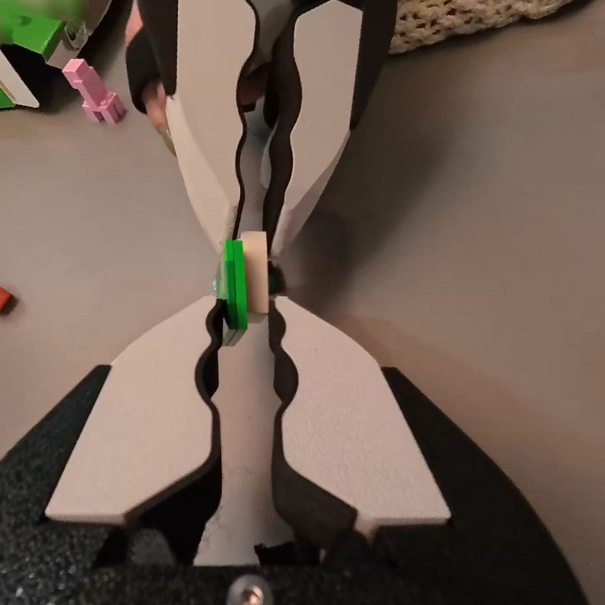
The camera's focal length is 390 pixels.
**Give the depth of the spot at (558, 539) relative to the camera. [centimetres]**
It's 13.7 cm away.

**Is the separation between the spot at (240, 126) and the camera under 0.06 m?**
nope

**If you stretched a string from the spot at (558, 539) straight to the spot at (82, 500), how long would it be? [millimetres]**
roughly 151 mm

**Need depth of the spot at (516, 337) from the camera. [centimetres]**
That's 17.3 cm.

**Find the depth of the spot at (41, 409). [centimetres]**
Depth: 18.0 cm.

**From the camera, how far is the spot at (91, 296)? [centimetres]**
I'd say 21.0 cm.

